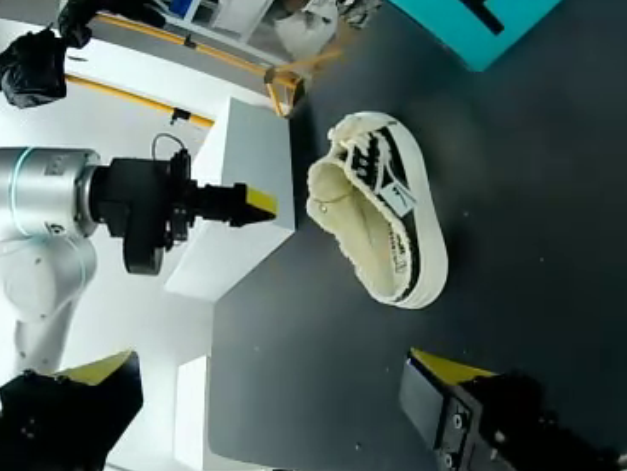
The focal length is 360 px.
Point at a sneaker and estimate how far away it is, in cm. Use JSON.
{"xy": [358, 180], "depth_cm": 33.1}
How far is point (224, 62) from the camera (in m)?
2.22
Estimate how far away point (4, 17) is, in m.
1.57
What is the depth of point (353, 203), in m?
0.37
